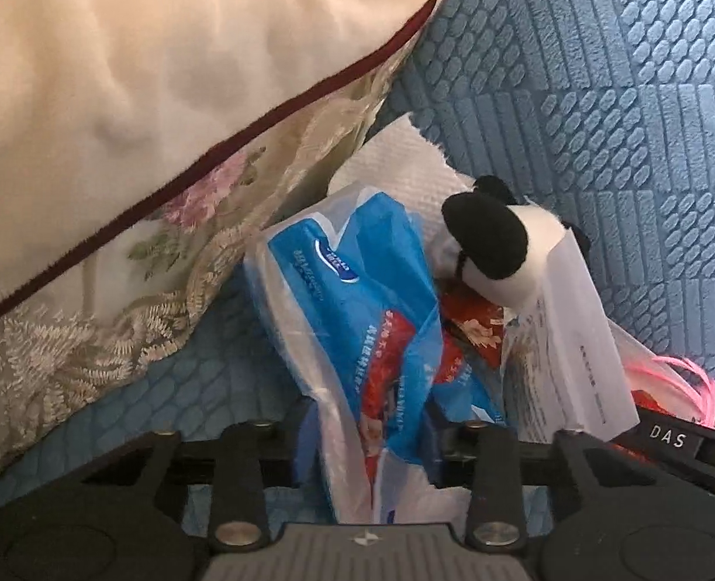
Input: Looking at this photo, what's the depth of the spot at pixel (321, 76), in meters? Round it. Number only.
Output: 0.16
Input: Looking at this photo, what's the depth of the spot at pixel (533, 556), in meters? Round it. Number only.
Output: 0.05
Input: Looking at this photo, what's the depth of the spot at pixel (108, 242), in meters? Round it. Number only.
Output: 0.11
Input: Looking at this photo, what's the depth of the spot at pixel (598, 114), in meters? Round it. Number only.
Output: 0.20
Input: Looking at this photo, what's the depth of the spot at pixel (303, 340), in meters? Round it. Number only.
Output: 0.14
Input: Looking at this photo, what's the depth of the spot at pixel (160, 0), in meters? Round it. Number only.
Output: 0.09
